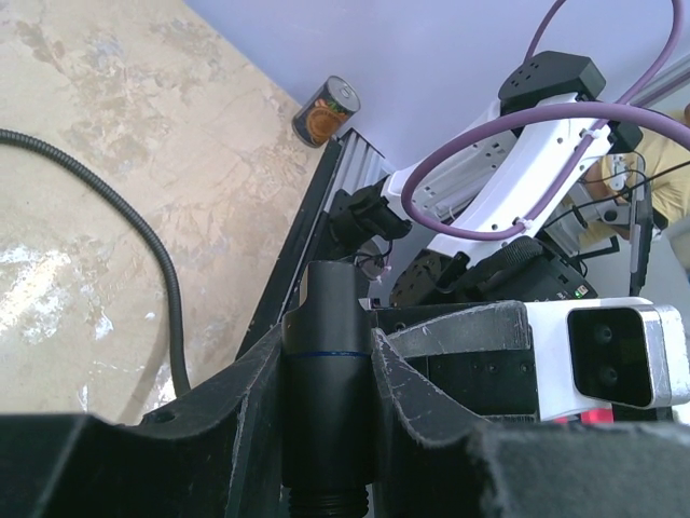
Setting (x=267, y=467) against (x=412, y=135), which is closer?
(x=267, y=467)

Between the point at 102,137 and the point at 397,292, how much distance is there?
411mm

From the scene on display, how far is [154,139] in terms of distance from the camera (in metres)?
0.554

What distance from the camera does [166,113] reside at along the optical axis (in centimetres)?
58.6

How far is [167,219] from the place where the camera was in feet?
1.695

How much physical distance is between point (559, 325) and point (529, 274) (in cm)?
7.8

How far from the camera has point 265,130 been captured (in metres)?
0.715

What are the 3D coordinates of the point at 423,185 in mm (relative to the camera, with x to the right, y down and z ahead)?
(91, -99, 539)

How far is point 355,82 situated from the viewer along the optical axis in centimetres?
81.3

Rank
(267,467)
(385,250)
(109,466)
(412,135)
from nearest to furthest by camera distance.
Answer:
(109,466)
(267,467)
(385,250)
(412,135)

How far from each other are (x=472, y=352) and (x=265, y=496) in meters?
0.141

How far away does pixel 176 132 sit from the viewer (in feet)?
1.912

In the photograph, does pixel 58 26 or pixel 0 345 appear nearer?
pixel 0 345

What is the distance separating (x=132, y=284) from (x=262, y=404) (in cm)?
43.1

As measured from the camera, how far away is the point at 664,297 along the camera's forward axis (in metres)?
2.370

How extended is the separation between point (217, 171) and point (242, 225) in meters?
0.089

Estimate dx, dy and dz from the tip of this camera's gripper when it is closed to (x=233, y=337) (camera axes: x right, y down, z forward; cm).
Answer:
(-13.6, 6.6, 36.1)

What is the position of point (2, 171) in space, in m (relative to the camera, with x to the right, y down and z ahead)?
(-0.350, -0.092, 0.417)

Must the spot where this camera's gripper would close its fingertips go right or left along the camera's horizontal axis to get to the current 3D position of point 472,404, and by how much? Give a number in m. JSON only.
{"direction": "right", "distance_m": 0.066}

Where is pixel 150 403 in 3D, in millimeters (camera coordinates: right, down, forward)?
(-201, 140, 417)

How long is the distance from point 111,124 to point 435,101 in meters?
0.560

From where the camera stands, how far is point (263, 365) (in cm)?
10.1

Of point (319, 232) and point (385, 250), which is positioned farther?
point (385, 250)

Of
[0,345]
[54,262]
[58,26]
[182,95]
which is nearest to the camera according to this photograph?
[0,345]

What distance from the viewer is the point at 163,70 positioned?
61.6 cm

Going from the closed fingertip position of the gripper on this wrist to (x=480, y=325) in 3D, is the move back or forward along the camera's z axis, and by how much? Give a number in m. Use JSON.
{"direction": "forward", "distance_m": 0.043}

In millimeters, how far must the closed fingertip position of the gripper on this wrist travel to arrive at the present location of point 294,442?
50
